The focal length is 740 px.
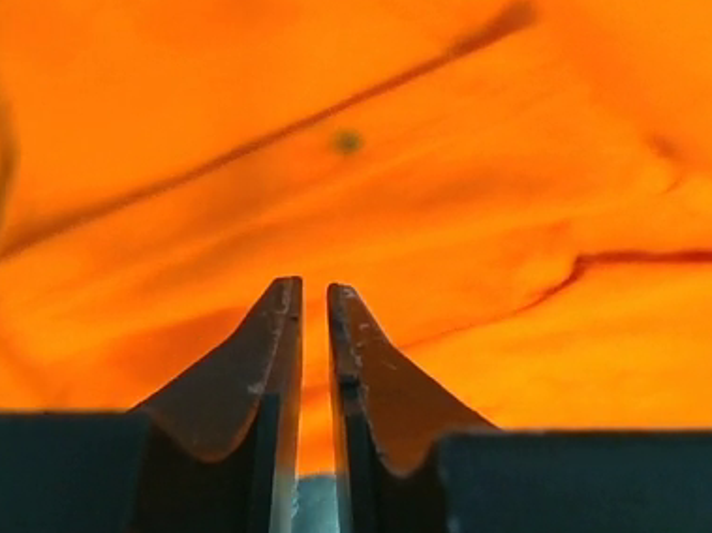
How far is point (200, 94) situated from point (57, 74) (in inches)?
1.38

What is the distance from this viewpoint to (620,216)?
0.814 feet

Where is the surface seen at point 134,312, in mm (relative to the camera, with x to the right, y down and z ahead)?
(-59, 12, 194)

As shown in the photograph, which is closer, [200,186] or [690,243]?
[200,186]

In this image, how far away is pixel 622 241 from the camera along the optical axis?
0.254m

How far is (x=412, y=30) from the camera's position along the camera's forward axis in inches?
7.58

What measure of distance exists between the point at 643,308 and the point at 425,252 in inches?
3.55

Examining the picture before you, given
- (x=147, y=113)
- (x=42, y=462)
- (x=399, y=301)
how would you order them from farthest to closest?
(x=399, y=301)
(x=147, y=113)
(x=42, y=462)

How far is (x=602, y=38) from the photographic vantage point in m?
0.213

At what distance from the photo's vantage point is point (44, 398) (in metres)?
0.201

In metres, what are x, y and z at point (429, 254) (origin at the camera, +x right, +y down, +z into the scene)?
(0.023, -0.004, 0.235)

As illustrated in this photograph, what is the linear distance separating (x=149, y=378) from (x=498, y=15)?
0.142m

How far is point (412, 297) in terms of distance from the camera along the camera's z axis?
0.790 ft

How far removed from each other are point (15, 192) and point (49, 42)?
40 millimetres

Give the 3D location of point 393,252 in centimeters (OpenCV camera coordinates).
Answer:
(1.0, -0.4, 20.5)

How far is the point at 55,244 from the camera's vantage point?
188 millimetres

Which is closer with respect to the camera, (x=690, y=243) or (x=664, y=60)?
(x=664, y=60)

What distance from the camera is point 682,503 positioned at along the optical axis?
3.3 cm

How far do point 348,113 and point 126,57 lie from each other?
2.35 inches

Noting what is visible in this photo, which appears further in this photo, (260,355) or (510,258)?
(510,258)

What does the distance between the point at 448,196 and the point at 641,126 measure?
7.4 centimetres

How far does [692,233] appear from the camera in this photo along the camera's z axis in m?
0.260

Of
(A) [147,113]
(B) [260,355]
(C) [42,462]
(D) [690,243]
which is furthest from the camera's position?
(D) [690,243]
